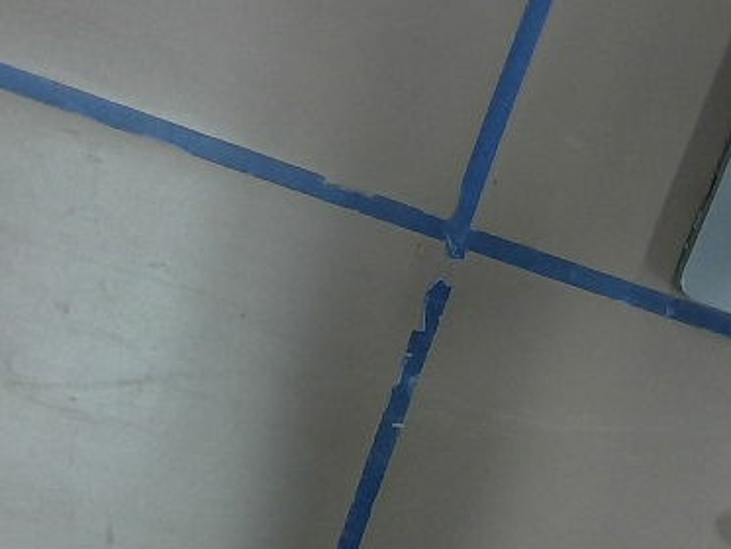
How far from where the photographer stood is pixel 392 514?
422mm

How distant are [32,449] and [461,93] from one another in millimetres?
247

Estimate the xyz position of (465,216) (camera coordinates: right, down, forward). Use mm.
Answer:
(44, -26, 401)

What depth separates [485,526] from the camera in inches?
16.75

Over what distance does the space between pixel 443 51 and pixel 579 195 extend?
0.086m

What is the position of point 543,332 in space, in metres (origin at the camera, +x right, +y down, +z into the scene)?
(0.081, 0.026, 0.411)

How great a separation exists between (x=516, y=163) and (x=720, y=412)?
153mm

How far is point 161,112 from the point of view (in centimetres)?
38.7

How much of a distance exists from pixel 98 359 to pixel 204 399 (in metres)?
0.049

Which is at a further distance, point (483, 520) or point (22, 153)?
point (483, 520)

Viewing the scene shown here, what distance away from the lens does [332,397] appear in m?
0.411

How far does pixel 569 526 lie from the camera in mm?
427

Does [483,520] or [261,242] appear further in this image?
[483,520]

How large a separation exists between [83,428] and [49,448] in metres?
0.018

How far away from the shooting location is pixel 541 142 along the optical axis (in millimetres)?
397

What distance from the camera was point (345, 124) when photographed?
1.285ft

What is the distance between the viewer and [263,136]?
39.1cm

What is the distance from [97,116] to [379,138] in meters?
0.119

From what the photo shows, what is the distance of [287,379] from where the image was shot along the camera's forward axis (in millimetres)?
409

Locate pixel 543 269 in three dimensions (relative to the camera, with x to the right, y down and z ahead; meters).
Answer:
(0.080, -0.002, 0.406)
